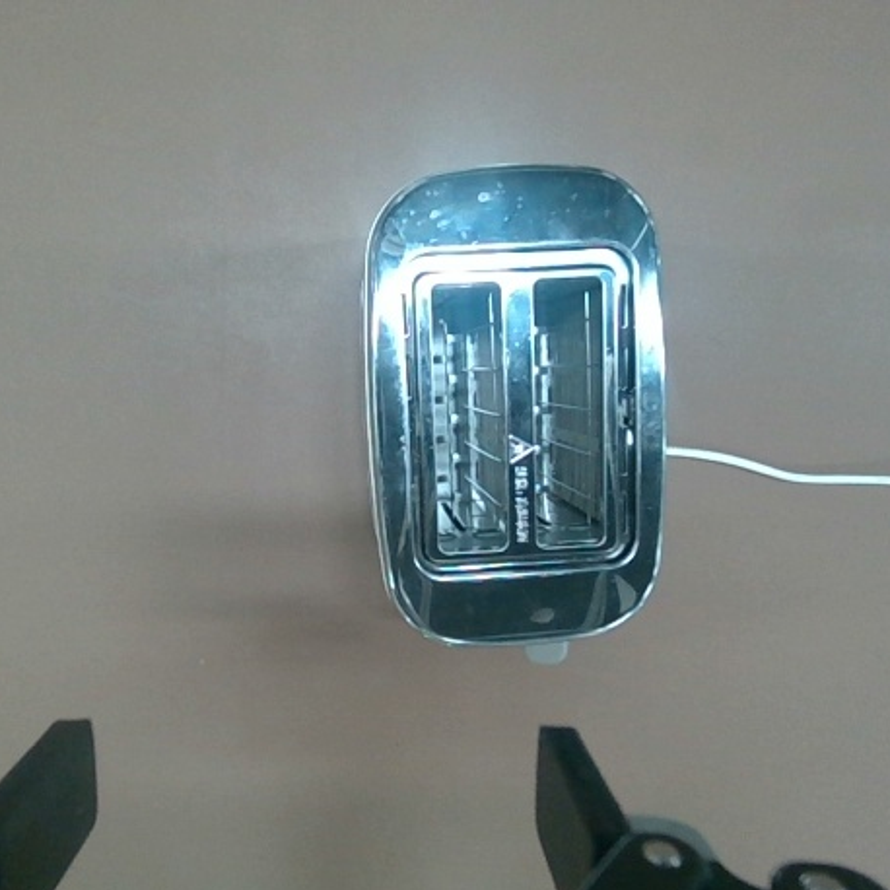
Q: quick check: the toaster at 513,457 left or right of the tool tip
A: right
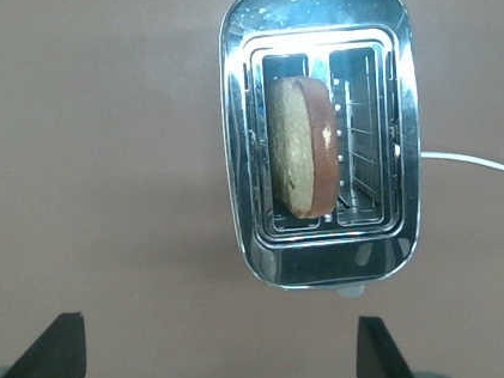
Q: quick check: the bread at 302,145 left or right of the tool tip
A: right
